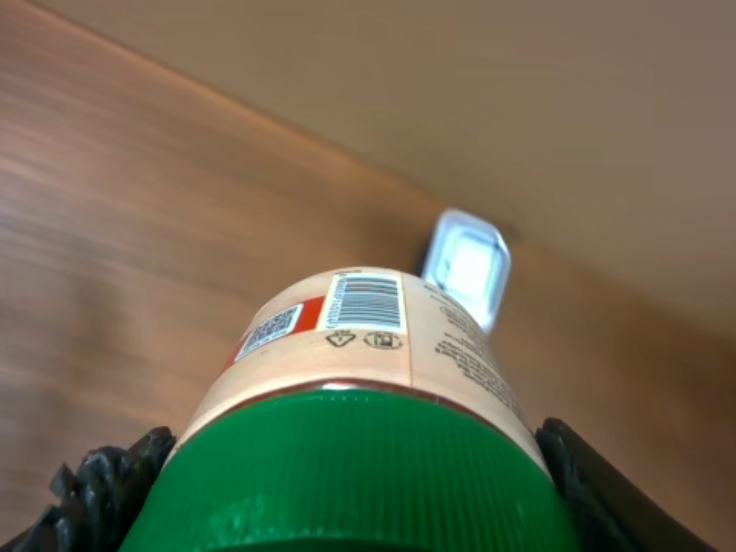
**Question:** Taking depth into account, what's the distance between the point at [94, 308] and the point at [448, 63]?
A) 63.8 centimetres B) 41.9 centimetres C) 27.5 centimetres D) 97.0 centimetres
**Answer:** B)

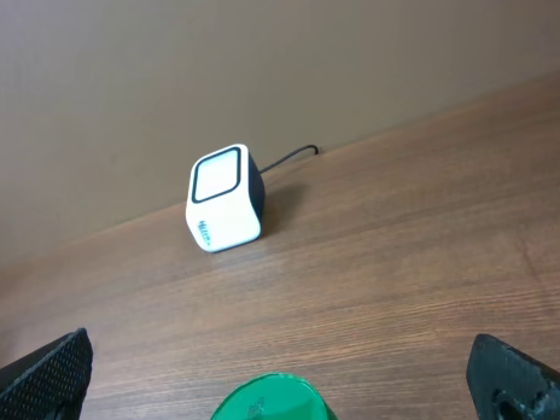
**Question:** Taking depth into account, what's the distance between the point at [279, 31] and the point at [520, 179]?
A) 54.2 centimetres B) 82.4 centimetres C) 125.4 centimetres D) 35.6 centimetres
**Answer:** D)

